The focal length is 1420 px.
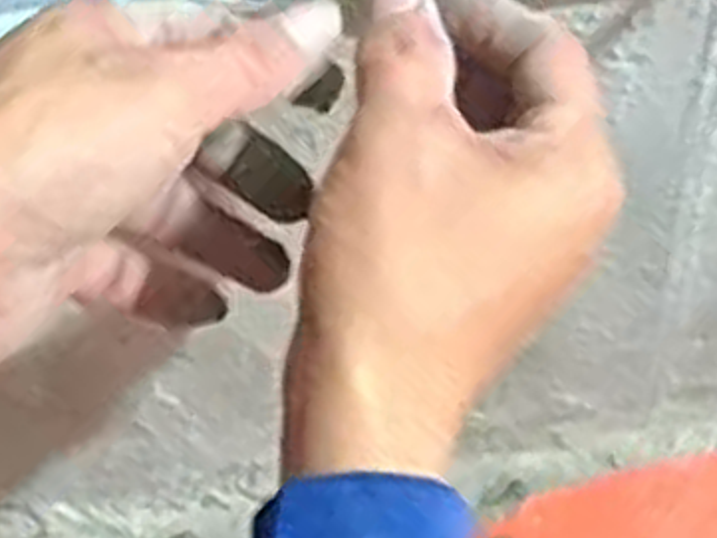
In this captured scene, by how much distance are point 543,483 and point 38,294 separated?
413mm

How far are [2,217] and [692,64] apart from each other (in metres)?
0.28

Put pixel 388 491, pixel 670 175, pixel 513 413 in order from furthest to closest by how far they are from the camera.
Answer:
pixel 513 413 > pixel 670 175 > pixel 388 491

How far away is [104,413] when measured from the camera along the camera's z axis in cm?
64.0

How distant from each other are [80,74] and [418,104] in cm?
7.8

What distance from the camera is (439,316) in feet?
1.06

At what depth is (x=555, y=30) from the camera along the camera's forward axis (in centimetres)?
36.8

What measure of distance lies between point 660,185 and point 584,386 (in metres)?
0.15

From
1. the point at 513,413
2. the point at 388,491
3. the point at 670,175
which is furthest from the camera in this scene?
the point at 513,413

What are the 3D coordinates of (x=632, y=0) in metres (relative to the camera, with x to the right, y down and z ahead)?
(0.092, -0.090, 0.466)

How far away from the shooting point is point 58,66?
0.33m

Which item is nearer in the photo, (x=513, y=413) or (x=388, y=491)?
(x=388, y=491)

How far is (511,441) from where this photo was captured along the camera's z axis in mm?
695

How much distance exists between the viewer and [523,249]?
1.086 ft

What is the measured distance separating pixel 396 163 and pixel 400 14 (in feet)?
0.18

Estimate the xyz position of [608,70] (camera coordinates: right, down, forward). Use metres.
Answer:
(0.088, -0.070, 0.489)

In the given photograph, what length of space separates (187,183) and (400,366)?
0.11m

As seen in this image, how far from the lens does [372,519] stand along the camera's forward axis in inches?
12.08

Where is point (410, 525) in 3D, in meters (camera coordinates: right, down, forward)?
(0.011, 0.055, 0.311)

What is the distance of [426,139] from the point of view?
33.0 centimetres

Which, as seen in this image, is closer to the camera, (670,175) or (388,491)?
(388,491)

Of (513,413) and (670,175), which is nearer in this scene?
(670,175)

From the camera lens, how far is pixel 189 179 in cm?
40.2
